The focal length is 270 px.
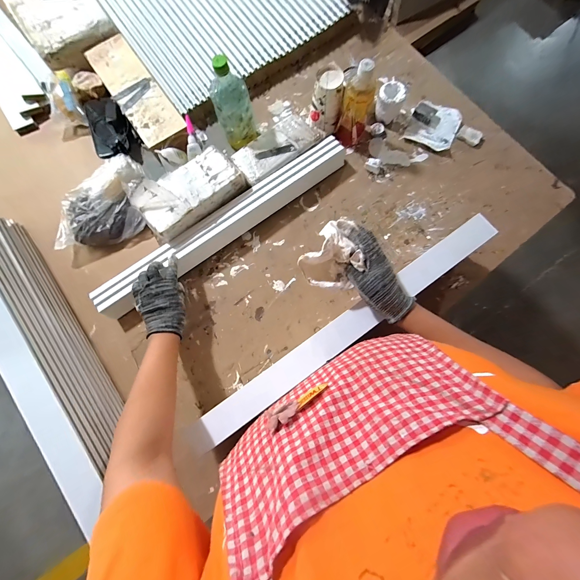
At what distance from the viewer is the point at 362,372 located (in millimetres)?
254

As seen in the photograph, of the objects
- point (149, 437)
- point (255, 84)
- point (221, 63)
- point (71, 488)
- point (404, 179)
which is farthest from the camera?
point (255, 84)

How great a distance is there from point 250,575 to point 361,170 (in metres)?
0.748

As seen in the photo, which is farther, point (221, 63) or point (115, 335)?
point (115, 335)

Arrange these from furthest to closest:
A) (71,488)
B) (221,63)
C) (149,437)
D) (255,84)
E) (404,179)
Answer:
(255,84), (404,179), (221,63), (71,488), (149,437)

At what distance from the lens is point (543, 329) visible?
152.9cm

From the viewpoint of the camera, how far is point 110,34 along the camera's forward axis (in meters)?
0.720

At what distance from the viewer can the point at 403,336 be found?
0.974ft

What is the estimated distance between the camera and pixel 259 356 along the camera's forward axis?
1.948ft

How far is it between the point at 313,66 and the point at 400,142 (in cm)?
34.9

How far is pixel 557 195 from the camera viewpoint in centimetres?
65.7

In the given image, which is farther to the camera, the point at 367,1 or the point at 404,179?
the point at 367,1

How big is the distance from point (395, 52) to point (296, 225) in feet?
1.899

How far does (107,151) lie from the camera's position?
2.242 ft

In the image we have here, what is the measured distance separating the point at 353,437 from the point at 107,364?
22.99 inches

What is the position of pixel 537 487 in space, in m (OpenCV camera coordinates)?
(0.139, 0.111, 0.151)

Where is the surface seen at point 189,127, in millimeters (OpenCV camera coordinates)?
(-242, -390, 647)

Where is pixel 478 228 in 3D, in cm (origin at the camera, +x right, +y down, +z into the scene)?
(35.8, -11.7, 51.0)

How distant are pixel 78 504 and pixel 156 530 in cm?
28.5

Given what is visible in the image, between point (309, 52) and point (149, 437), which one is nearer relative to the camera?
point (149, 437)

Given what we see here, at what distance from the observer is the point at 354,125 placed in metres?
0.640

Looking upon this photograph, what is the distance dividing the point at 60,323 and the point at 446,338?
71.0cm

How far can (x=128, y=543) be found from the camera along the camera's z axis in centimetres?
21.8
